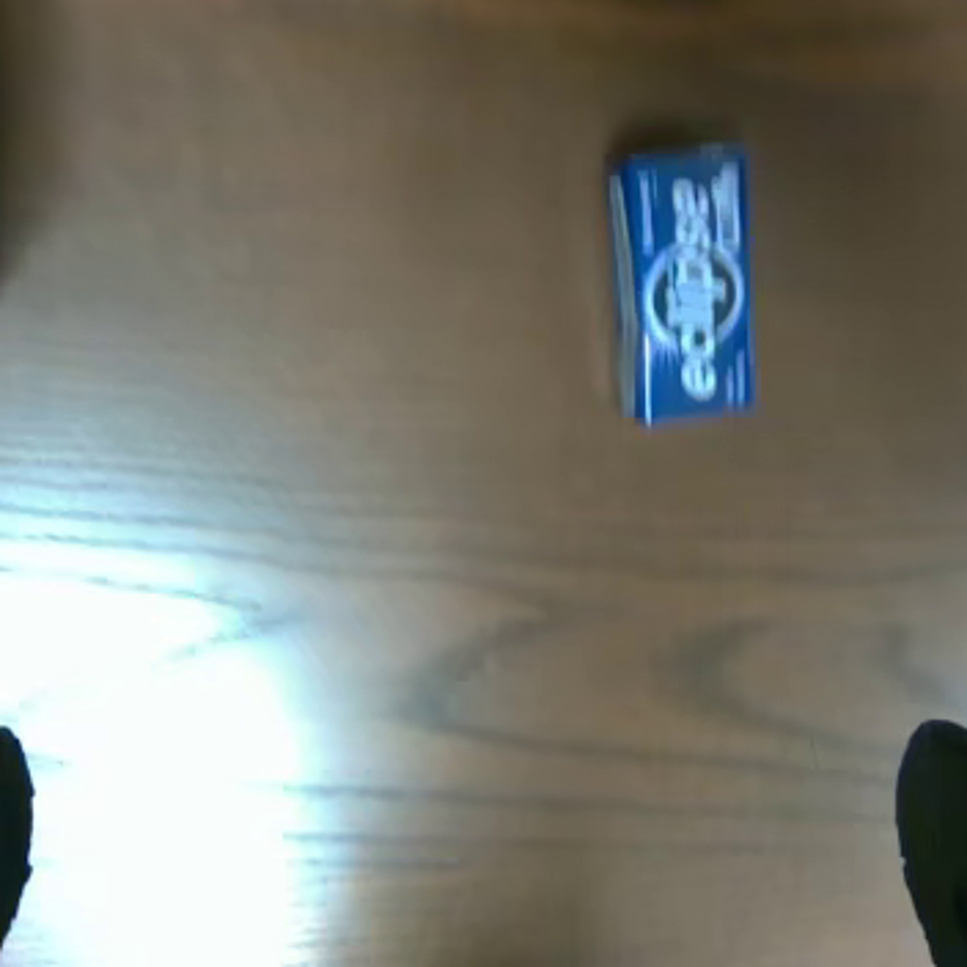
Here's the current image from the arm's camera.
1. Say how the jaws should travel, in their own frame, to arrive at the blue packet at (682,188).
In the end effector's own frame, reaching the blue packet at (682,188) takes a move of 2.5 in to the right, 1.5 in up and 7.5 in forward.
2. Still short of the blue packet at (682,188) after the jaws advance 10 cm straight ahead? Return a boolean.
True
